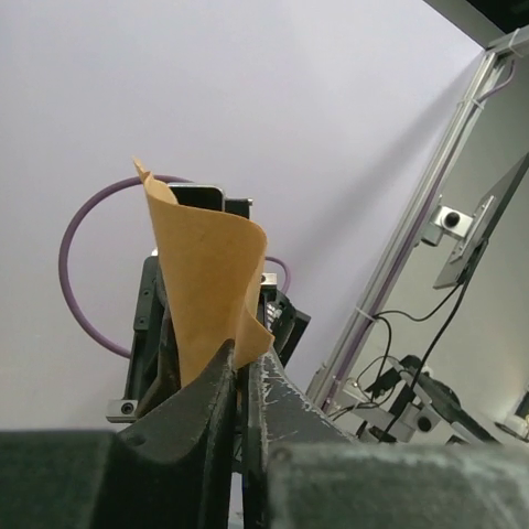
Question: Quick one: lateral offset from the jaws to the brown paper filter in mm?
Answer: Left: 10 millimetres

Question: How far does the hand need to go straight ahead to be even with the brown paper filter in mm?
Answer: Approx. 14 millimetres

